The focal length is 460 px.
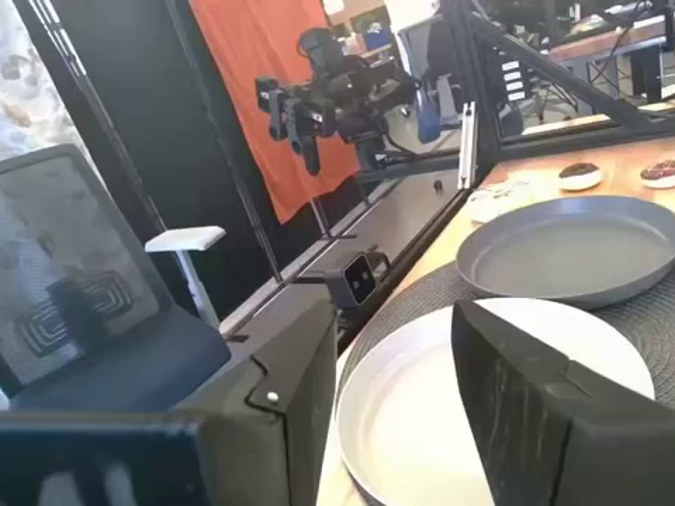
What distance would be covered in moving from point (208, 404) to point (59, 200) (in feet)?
3.672

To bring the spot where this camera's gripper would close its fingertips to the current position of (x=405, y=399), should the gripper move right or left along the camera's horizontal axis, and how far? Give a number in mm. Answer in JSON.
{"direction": "right", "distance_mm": 35}

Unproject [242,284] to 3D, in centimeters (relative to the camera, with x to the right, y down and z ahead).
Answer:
(-46.6, 15.6, 227.6)

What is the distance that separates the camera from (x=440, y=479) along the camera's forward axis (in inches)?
10.29

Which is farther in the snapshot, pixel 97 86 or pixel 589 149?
pixel 97 86

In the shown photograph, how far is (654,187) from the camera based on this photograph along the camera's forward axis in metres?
0.494

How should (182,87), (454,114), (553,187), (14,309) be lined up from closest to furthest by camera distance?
(553,187) < (454,114) < (14,309) < (182,87)

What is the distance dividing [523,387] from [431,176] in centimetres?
76.2

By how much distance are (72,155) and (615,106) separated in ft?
3.530

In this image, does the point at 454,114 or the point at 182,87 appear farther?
the point at 182,87

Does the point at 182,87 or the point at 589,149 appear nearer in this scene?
the point at 589,149

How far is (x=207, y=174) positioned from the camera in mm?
2117

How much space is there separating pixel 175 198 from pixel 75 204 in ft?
3.304

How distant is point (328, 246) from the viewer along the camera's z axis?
270.5cm

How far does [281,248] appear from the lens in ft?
7.923

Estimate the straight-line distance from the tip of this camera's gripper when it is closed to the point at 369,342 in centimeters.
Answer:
31.7

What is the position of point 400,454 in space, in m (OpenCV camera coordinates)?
(0.040, 0.129, 0.289)

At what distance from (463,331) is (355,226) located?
2750 mm

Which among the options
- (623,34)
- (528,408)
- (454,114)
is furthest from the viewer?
(623,34)

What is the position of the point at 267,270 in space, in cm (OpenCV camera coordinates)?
(-35.4, 9.0, 236.1)

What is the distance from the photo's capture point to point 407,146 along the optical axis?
0.922 metres

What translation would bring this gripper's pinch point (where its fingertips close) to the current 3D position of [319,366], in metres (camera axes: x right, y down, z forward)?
(-0.018, 0.001, -0.030)

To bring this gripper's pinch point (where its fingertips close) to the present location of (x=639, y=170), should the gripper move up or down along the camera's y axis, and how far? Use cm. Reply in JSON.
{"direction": "up", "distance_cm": 12.0}

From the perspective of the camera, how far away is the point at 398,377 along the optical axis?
352mm

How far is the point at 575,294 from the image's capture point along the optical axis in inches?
13.17

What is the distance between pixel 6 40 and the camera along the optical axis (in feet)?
3.869

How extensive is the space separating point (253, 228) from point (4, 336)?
1.410 metres
